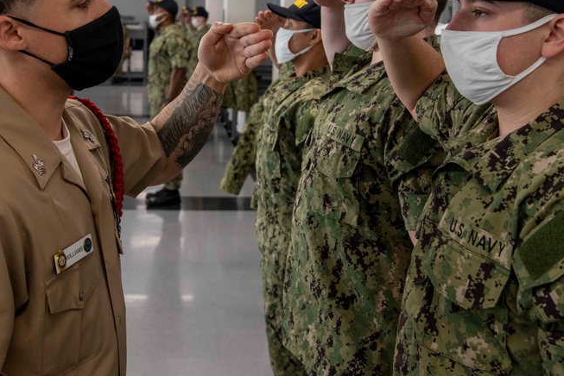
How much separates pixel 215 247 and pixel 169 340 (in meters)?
1.66

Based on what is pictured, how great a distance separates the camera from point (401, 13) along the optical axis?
1712 millimetres

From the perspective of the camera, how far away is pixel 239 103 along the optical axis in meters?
9.60

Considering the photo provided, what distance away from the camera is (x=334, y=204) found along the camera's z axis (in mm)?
2057

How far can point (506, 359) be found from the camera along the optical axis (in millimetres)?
1173

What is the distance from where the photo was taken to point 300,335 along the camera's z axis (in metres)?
2.19

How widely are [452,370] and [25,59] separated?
0.93m

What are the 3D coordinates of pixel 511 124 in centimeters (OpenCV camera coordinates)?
(41, -11, 131)

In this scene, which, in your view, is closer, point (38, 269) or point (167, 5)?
point (38, 269)

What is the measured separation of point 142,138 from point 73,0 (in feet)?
1.55

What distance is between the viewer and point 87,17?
1.37m

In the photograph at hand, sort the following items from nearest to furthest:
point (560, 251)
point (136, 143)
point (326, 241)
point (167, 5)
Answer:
point (560, 251) → point (136, 143) → point (326, 241) → point (167, 5)

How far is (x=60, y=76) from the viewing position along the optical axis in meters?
1.35

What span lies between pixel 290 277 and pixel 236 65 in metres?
0.77

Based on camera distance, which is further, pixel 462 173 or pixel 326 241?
pixel 326 241

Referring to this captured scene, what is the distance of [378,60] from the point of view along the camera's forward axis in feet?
6.95

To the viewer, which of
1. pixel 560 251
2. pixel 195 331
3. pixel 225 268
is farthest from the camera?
pixel 225 268

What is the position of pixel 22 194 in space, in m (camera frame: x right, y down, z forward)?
(-0.41, 0.01, 1.14)

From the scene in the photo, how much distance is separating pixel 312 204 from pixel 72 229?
3.23ft

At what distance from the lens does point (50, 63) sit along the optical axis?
1.33 m

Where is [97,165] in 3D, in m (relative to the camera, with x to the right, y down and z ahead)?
(-0.37, -0.05, 1.46)

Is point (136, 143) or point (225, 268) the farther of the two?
point (225, 268)

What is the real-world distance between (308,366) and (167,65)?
5.72 meters
